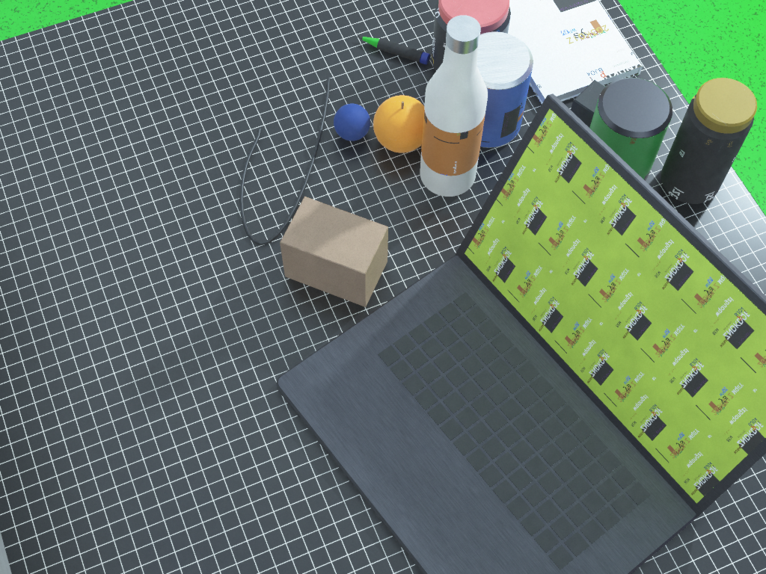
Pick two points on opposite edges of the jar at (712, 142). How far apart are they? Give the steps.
True size ~ 6.1 cm
Endpoints: (680, 126), (736, 154)
Size in pixels = sqrt((736 - 680)**2 + (154 - 126)**2) = 63 px
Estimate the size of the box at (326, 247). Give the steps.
True size ~ 10.6 cm
Endpoints: (286, 232), (383, 269)
Size in pixels = sqrt((383 - 286)**2 + (269 - 232)**2) = 104 px
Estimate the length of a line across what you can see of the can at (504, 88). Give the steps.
True size ~ 12.1 cm
Endpoints: (504, 33), (504, 144)
Size in pixels = 144 - 33 = 111 px
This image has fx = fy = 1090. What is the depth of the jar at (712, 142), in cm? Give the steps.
Depth = focal length * true size / size in pixels = 1090 * 6.1 / 63 = 105.5 cm
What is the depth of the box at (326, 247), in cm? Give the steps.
Depth = focal length * true size / size in pixels = 1090 * 10.6 / 104 = 111.1 cm
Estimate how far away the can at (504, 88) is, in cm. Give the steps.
Depth = focal length * true size / size in pixels = 1090 * 12.1 / 111 = 118.8 cm
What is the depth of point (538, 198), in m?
1.009
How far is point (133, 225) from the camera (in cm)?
113.6
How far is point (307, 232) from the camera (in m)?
1.051
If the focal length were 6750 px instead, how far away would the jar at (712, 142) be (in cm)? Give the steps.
Depth = focal length * true size / size in pixels = 6750 * 6.1 / 63 = 653.6 cm
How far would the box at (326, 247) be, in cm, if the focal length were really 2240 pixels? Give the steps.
Depth = focal length * true size / size in pixels = 2240 * 10.6 / 104 = 228.3 cm
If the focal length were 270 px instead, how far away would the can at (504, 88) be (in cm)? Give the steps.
Depth = focal length * true size / size in pixels = 270 * 12.1 / 111 = 29.4 cm
